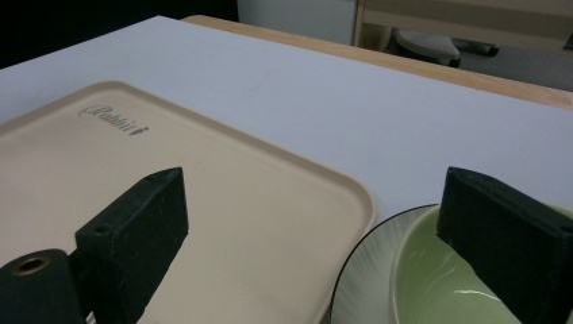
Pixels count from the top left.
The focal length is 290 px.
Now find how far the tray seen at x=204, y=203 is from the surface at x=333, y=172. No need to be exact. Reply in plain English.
They're about 4 inches apart.
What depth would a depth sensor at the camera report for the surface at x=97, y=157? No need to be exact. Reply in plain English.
11 inches, roughly.
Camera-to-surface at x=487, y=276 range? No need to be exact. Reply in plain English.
About 3 inches.
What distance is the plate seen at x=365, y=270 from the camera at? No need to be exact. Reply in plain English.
Estimated at 6 inches.
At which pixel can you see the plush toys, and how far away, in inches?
No plush toys in view, so I can't say.
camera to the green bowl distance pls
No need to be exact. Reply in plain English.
Maybe 6 inches.
